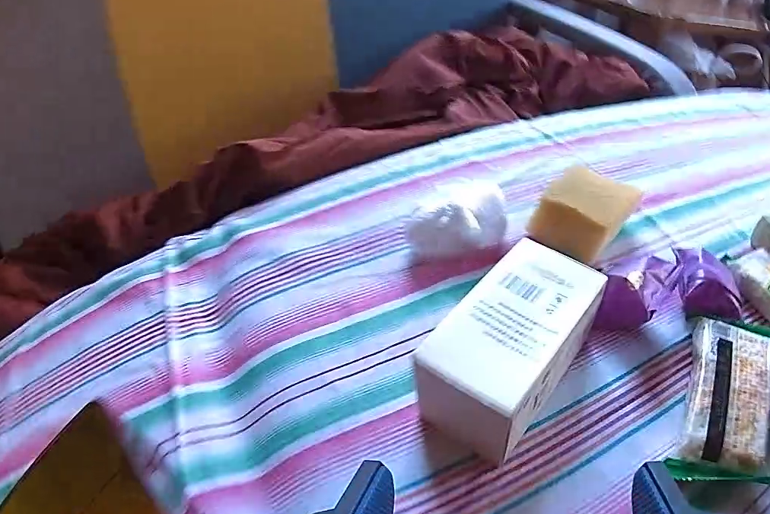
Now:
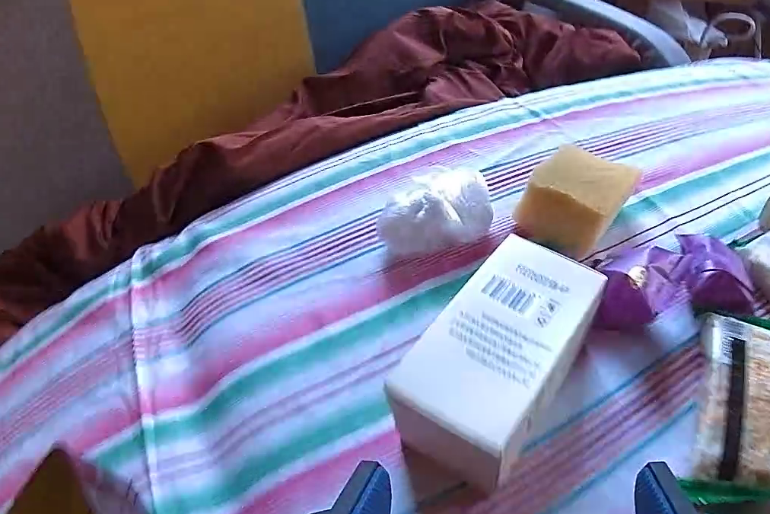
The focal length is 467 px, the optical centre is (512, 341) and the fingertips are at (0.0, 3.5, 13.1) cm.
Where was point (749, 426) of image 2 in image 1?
[733, 415]
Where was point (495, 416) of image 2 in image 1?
[508, 385]
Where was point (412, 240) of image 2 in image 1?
[434, 243]
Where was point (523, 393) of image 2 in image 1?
[533, 368]
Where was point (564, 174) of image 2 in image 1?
[573, 190]
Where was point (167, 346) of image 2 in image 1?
[200, 325]
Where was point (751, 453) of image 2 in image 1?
[734, 438]
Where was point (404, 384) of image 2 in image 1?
[429, 355]
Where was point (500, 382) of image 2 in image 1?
[513, 357]
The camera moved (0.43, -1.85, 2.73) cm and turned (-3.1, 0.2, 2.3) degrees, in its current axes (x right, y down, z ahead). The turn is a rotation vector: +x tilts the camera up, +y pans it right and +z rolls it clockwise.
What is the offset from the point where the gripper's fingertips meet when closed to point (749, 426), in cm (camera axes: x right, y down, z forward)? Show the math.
Same point in image 1: (733, 415)
Lens distortion: too large to triangulate
Depth by eye ≈ 19.5 cm
Right of the camera ≈ 11.1 cm
Down from the camera ≈ 4.0 cm
Offset = (right, down, depth) - fingertips = (11.1, 4.0, 19.5) - (0.0, 3.5, 13.1) = (11.1, 0.5, 6.4) cm
Would the fingertips close on that exact spot? no
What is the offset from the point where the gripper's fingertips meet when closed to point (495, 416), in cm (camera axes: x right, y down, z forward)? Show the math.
Same point in image 1: (508, 385)
Lens distortion: small
Without the rotation = (508, 385) rotated by (3.1, -0.2, -2.3) degrees = (508, 360)
Shift in y = 360 - 416 = -56 px
Pixels from centre = 360 - 341 = 19 px
Depth = (focal length · move down - pixels from centre · move ahead) / shift = (467 · (-1.85) - 19 · 2.73) / (-56) = (-863.95 - 51.87) / (-56) = -915.82 / (-56) = 16.4 cm
Right of the camera = (x - centre x) · depth / focal length = (495 - 512) · 16.4 / 467 = -0.6 cm
Down from the camera = (y - centre y) · depth / focal length = (416 - 341) · 16.4 / 467 = 2.6 cm
Offset = (right, down, depth) - fingertips = (-0.6, 2.6, 16.4) - (0.0, 3.5, 13.1) = (-0.6, -0.9, 3.3) cm
Would the fingertips close on that exact spot? no
